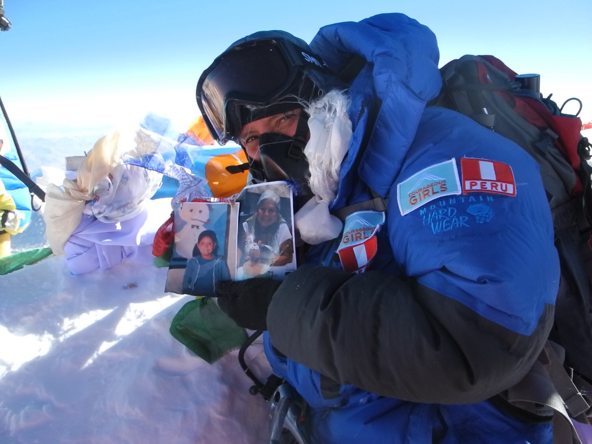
Am I right that the black face mask is wider than 4 in? (yes/no)
Answer:
yes
What's the range from the camera to the black glove (inches)?
Answer:
25.6 in
Which is at less depth: the blue hood or the black face mask?
Answer:
the blue hood
